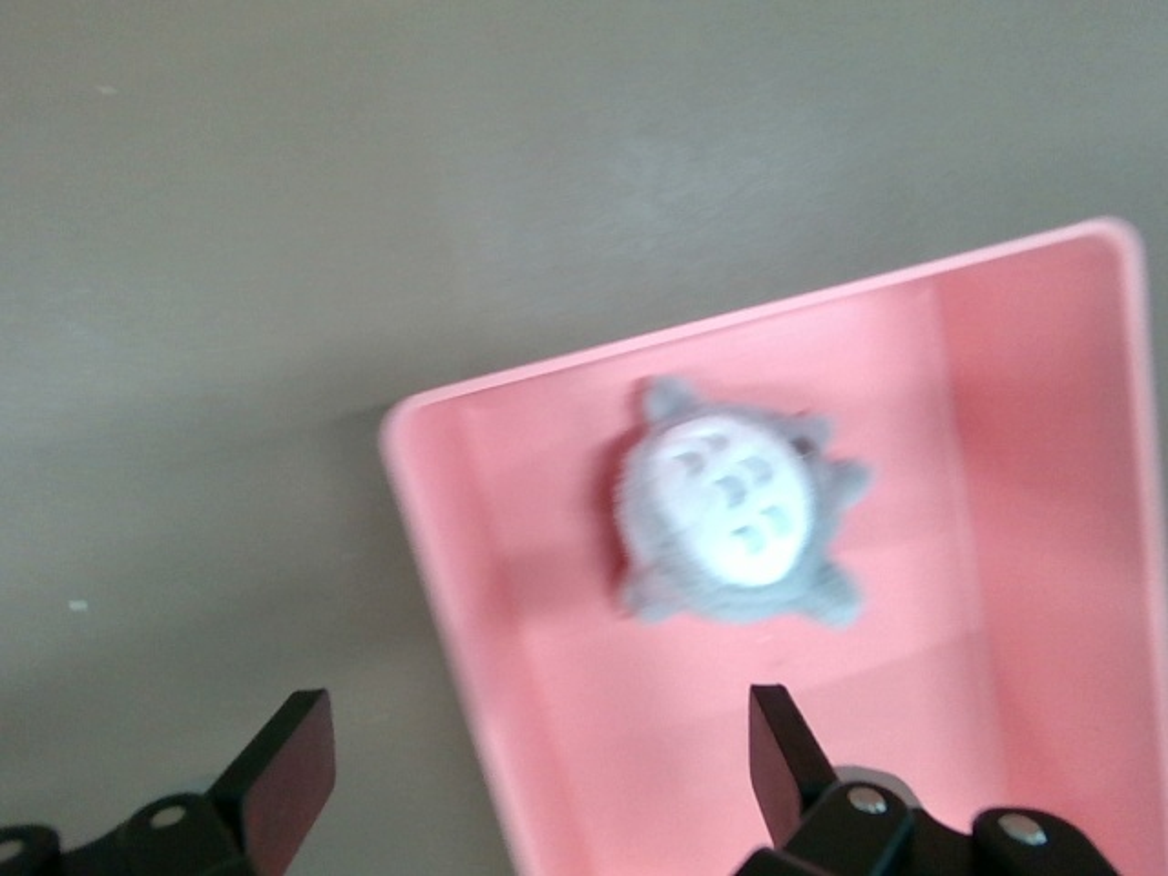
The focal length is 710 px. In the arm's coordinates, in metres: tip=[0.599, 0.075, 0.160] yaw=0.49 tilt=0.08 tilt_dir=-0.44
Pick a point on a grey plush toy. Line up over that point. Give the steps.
Grey plush toy: pixel (732, 500)
Where the gripper would land: (543, 507)
Gap right in the image: about 0.070 m
Gap up in the image: about 0.019 m
Image right, in the arm's axes = (cos(yaw), sin(yaw)) = (cos(0.49), sin(0.49)) = (0.882, 0.471)
Image up, in the arm's axes = (-sin(yaw), cos(yaw)) = (-0.471, 0.882)
Move = gap right * image right + gap up * image up = 0.070 * (0.882, 0.471) + 0.019 * (-0.471, 0.882) = (0.053, 0.050) m
Goal = tip + move = (0.599, 0.075) + (0.053, 0.050) = (0.652, 0.125) m
Length of the move = sqrt(0.053^2 + 0.050^2) = 0.073 m
Lined up to begin with (within 0.02 m)? 0.073 >= 0.02, so no
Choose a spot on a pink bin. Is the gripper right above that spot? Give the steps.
Pink bin: pixel (995, 676)
Where the gripper would land: (543, 507)
Gap right in the image: about 0.225 m
Gap up in the image: about -0.095 m
Image right, in the arm's axes = (cos(yaw), sin(yaw)) = (cos(0.49), sin(0.49)) = (0.882, 0.471)
Image up, in the arm's axes = (-sin(yaw), cos(yaw)) = (-0.471, 0.882)
Move = gap right * image right + gap up * image up = 0.225 * (0.882, 0.471) + (-0.095) * (-0.471, 0.882) = (0.243, 0.022) m
Goal = tip + move = (0.599, 0.075) + (0.243, 0.022) = (0.842, 0.097) m
Length of the move = sqrt(0.243^2 + 0.022^2) = 0.244 m
Lined up (within 0.02 m)? 0.244 >= 0.02, so no
